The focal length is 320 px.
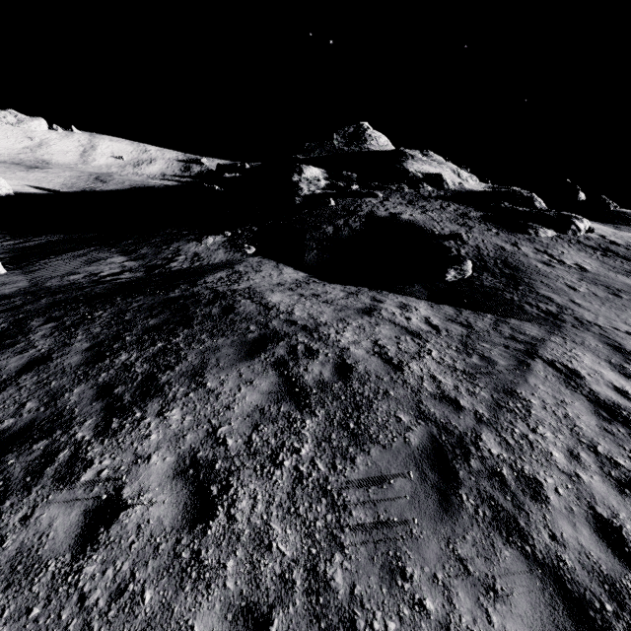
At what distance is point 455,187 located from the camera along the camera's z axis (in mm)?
32812

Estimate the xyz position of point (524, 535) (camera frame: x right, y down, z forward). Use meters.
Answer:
(2.40, 2.53, 3.62)

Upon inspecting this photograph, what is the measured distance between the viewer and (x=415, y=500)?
12.7 ft

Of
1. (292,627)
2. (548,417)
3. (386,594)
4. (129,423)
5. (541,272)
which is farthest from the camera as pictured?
(541,272)

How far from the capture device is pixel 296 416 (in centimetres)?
501

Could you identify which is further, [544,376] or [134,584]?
[544,376]

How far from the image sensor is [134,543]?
323 cm

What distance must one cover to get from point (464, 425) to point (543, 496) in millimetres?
1246

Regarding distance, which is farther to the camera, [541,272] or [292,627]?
[541,272]

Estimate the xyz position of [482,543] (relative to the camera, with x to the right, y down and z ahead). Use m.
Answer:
(1.86, 2.54, 3.51)

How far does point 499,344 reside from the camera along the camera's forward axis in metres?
8.02

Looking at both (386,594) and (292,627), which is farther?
(386,594)

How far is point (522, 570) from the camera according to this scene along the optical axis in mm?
3324

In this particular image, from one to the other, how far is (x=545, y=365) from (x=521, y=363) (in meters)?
0.53

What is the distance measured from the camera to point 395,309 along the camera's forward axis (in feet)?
33.3

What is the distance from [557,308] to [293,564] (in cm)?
1169

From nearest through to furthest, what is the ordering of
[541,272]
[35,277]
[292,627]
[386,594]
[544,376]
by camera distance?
[292,627] < [386,594] < [544,376] < [35,277] < [541,272]

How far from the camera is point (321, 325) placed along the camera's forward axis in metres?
7.93

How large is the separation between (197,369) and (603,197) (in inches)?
2298

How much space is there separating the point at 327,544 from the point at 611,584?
2991 mm

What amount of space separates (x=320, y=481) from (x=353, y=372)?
2.42 m

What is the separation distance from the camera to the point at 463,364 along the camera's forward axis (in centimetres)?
697

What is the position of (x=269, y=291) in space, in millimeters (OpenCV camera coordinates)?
(-1602, -844, 11023)
